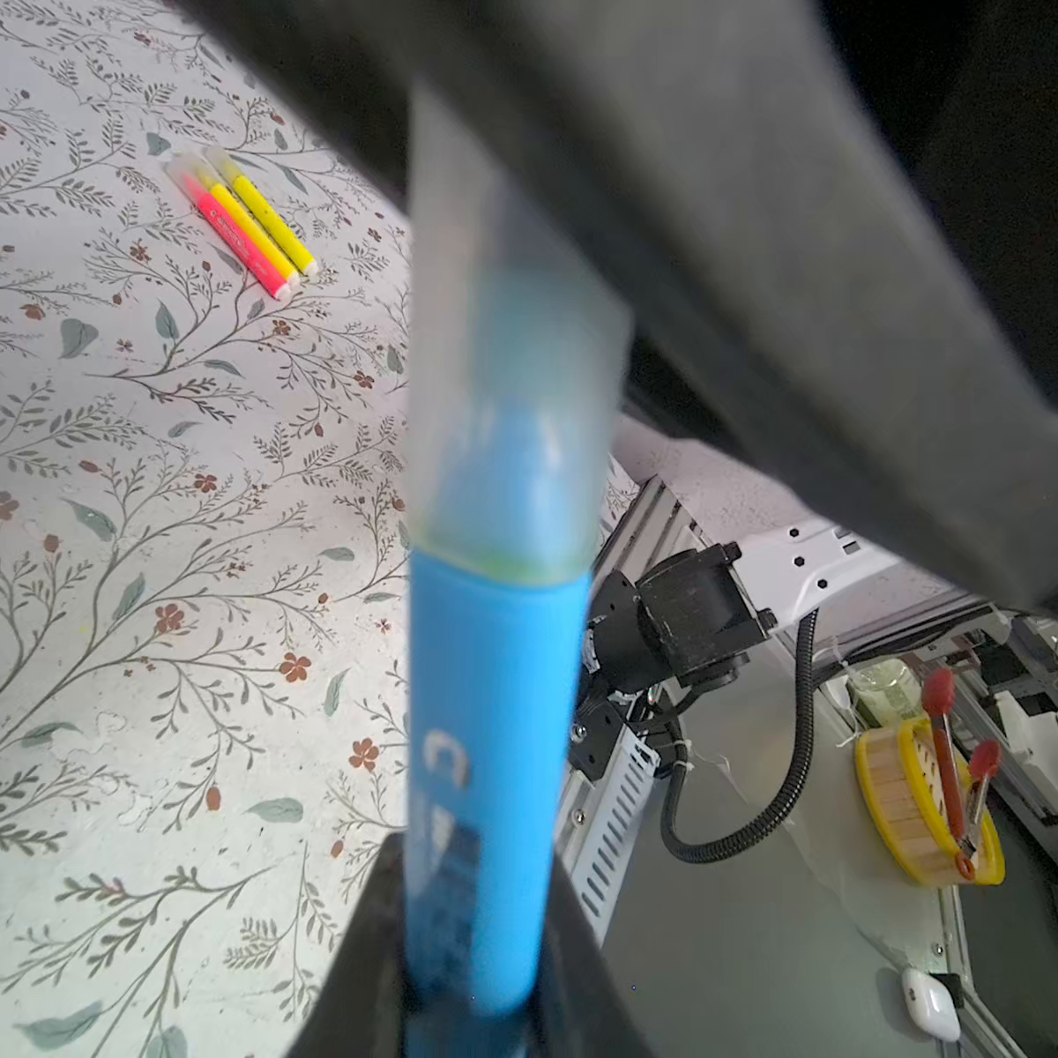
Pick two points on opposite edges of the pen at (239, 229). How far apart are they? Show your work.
Physical size ≈ 14.6 cm
Opposite edges: (176, 155), (290, 290)
Size in pixels = √((290 - 176)² + (290 - 155)²) = 177 px
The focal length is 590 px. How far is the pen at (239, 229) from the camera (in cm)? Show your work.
Depth = focal length × physical size / size in pixels = 590 × 14.6 / 177 = 48.7 cm
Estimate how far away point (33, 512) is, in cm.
30.8
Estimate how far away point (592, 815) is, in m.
0.430
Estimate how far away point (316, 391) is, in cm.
47.0
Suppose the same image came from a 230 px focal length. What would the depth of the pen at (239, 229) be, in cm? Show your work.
Depth = focal length × physical size / size in pixels = 230 × 14.6 / 177 = 19.0 cm
